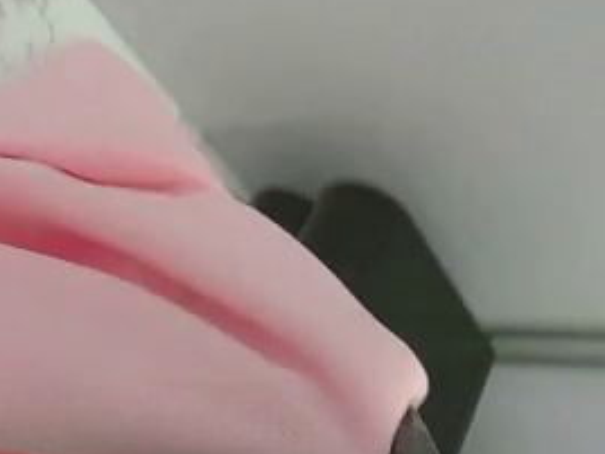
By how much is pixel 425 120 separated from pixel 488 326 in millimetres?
219

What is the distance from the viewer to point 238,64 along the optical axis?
58.8cm

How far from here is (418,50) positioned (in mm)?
505

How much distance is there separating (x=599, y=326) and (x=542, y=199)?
0.447 feet

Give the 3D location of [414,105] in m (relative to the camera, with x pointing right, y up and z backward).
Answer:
(0.069, 0.074, -0.543)

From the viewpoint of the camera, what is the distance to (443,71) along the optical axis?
50.9cm

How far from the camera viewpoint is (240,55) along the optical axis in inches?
22.78

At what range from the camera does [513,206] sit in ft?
1.893

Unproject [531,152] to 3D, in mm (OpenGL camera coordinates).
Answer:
(139, 45, -529)

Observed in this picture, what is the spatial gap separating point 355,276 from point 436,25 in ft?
0.477

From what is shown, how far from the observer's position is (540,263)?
2.005 ft

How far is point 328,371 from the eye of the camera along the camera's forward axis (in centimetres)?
12.4

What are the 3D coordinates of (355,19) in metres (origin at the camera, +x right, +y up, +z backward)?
(0.031, 0.117, -0.508)

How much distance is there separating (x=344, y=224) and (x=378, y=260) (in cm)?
2.9

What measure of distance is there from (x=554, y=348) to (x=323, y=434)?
574mm

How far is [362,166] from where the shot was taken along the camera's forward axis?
0.614m

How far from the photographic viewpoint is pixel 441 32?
0.487 meters
